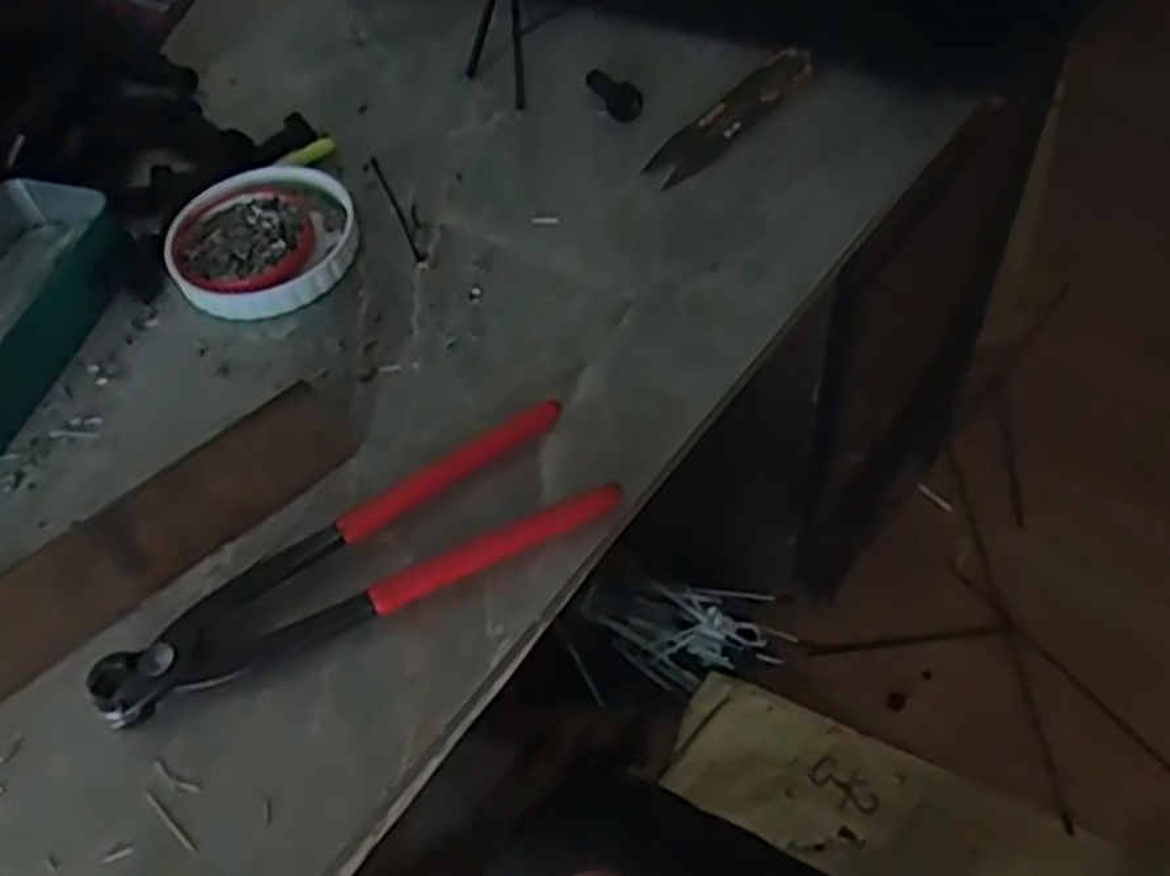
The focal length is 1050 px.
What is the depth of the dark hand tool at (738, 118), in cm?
53.0
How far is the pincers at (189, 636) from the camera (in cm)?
39.0
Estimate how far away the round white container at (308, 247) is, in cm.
49.9
